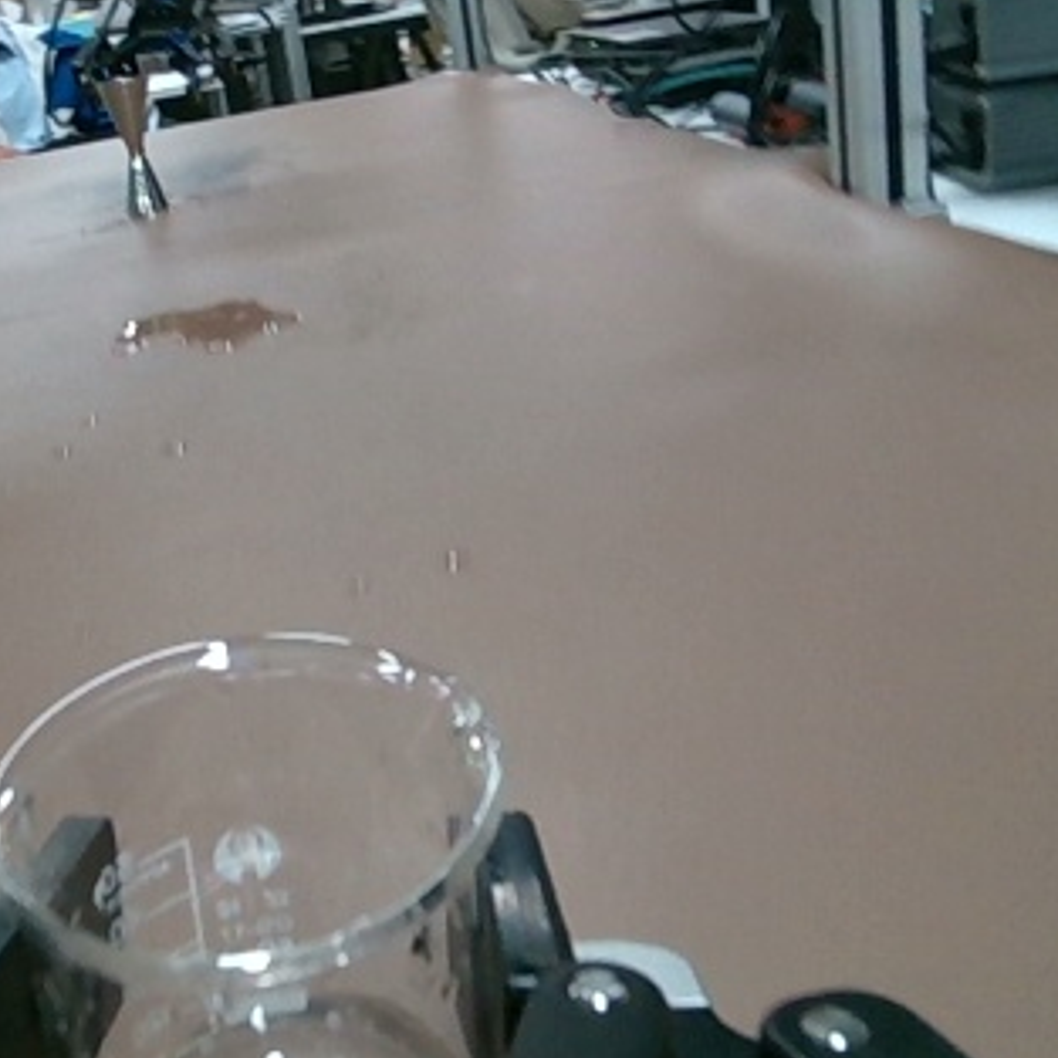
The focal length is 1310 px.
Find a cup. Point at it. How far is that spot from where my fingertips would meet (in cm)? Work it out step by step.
Where the fingertips would meet: pixel (287, 870), depth ≈ 16.4 cm
Cup: pixel (278, 1022), depth ≈ 12.2 cm
Ahead = object depth − fingertip depth = 12.2 − 16.4 = -4.2 cm
Right of the fingertips ≈ 0.2 cm
Down from the fingertips ≈ -0.1 cm
Total distance = √(ahead² + right² + down²) = √((-4.2)² + 0.2² + (-0.1)²) = 4.2 cm
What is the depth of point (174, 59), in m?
1.021
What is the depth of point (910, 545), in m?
0.378
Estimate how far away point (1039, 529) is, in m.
0.374
